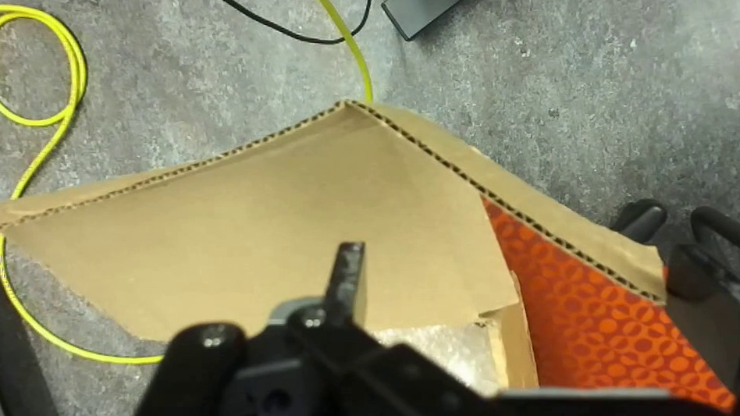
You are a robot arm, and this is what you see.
The 3D distance between pixel (186,386) and pixel (185,149) comes to 40.0 inches.
The 3D distance between pixel (161,30) and pixel (662,364) comes to 37.3 inches.
The 3D distance between pixel (247,407) and pixel (594,126) comes to 33.6 inches.
